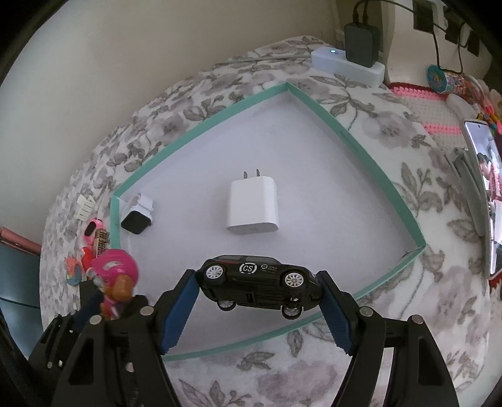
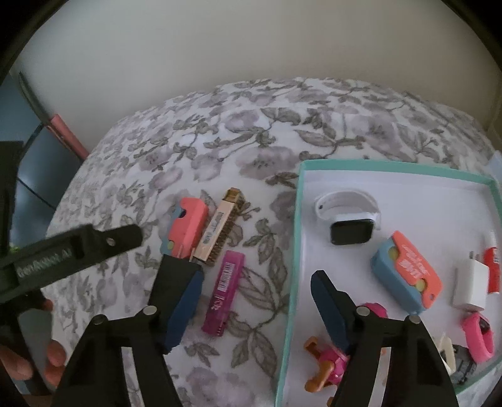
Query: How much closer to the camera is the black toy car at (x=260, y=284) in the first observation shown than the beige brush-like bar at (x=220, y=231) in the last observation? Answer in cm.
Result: 8.4
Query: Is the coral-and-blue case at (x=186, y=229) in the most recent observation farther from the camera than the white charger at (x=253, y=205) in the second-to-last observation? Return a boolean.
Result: True
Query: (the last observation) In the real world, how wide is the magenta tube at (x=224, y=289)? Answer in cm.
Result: 1.9
